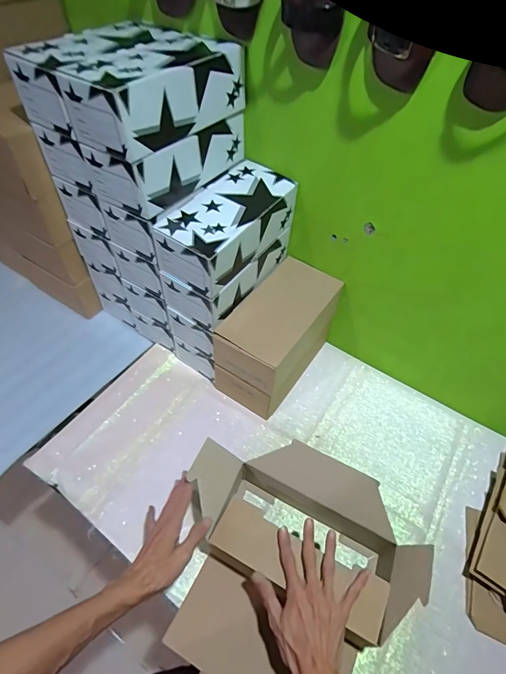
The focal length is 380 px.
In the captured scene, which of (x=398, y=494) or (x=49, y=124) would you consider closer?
(x=49, y=124)

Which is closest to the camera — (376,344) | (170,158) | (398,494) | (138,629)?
(170,158)

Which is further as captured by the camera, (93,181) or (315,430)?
(315,430)

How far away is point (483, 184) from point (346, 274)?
0.302 meters

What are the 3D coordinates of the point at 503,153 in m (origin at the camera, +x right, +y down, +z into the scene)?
(0.334, -0.245, 0.506)

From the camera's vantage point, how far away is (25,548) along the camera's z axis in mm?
1380

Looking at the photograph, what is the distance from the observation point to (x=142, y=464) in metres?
0.756

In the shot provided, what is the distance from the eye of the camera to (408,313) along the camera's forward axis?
31.41 inches

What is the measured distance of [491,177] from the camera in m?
0.536

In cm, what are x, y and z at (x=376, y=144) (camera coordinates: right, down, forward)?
(19.6, -30.4, 60.2)

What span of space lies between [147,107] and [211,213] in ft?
0.596

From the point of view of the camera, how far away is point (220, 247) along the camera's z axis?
600 millimetres

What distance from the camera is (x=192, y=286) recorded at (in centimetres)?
66.4

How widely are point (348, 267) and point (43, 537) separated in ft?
4.773

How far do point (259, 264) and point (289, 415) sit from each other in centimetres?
33.3

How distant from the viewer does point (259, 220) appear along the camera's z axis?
2.145ft

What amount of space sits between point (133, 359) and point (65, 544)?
96.9 centimetres

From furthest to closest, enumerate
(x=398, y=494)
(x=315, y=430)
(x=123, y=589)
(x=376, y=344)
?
(x=376, y=344)
(x=315, y=430)
(x=398, y=494)
(x=123, y=589)

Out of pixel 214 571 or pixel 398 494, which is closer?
pixel 214 571

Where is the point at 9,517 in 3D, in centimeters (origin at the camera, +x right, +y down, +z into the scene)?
(-89.3, 66.4, 139.4)

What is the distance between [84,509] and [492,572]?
71.1cm

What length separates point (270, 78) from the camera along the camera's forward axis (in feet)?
2.032

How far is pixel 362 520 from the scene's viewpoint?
607 mm
